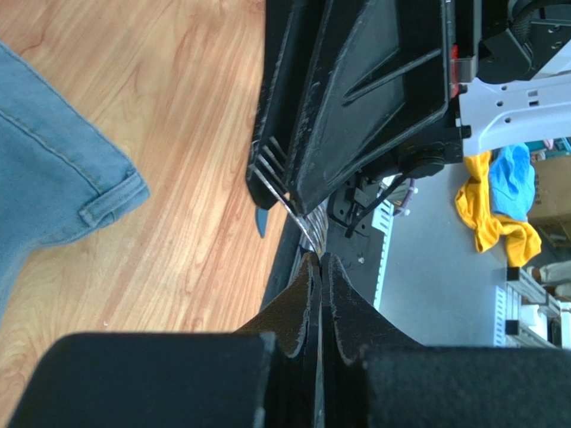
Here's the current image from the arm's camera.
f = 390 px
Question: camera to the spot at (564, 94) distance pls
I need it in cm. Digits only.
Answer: 33.2

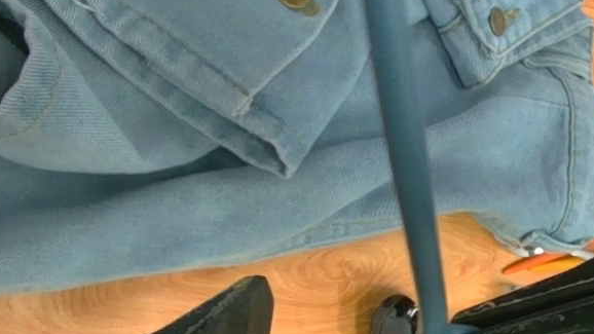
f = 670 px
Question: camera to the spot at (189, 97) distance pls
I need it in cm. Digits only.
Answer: 29.4

